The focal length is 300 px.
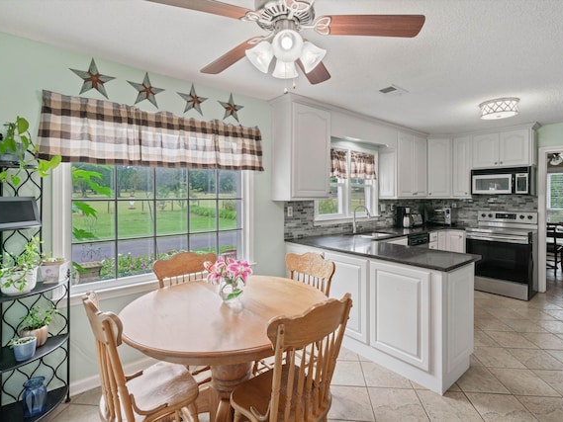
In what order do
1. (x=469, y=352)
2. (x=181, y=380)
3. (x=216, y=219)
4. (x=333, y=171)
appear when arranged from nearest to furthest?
(x=181, y=380)
(x=469, y=352)
(x=216, y=219)
(x=333, y=171)

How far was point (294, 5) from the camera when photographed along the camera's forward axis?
1.25 metres

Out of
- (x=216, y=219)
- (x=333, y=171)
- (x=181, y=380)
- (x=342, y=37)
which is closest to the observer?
(x=181, y=380)

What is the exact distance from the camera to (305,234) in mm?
3582

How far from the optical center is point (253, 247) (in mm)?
3118

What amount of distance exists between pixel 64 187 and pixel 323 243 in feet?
7.31

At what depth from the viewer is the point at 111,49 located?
6.96 ft

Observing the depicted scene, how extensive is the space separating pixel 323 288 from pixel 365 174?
8.18 ft

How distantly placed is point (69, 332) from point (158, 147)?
4.84 ft

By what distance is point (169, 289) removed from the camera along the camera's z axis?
2054 millimetres

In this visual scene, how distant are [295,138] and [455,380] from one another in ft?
8.15

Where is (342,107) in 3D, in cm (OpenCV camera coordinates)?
(71, -119, 341)

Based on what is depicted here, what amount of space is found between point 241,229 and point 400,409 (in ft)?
6.61

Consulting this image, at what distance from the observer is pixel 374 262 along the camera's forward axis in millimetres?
2487

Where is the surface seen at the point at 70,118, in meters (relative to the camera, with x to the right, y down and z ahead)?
(-1.45, -0.64, 2.13)

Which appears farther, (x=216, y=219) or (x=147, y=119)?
(x=216, y=219)

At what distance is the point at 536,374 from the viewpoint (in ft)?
7.47

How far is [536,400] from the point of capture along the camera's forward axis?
1980 millimetres

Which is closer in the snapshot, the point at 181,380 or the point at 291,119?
the point at 181,380

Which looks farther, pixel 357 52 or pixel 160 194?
pixel 160 194

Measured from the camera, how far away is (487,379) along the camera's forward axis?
2.22 m

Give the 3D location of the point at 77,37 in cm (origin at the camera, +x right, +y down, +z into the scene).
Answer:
(-130, -111, 196)

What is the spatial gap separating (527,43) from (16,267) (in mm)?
3453
